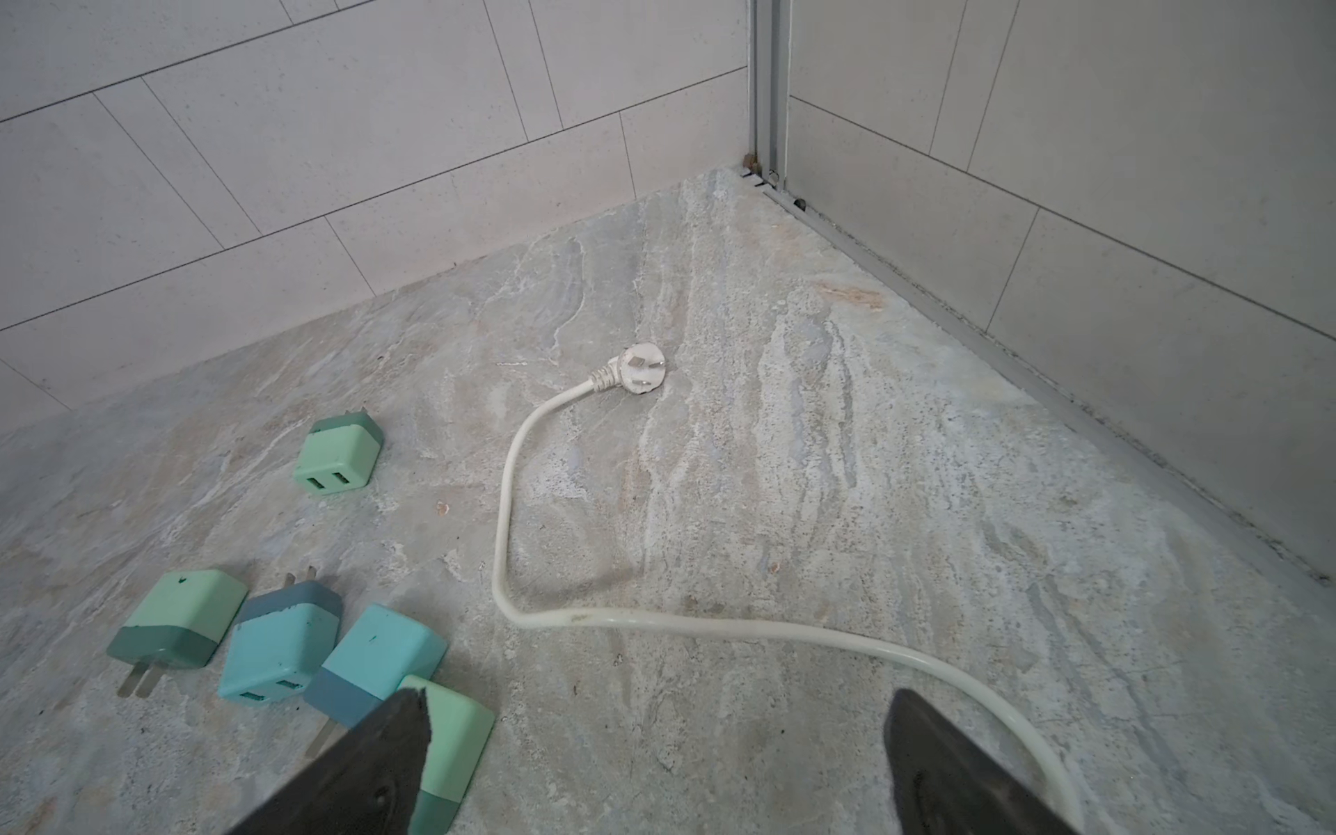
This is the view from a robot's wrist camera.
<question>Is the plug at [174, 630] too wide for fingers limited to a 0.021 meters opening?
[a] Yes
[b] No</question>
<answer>[a]</answer>
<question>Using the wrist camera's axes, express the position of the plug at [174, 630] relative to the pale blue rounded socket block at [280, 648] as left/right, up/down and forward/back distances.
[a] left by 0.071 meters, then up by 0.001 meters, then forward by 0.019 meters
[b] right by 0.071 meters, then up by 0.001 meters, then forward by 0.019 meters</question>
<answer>[a]</answer>
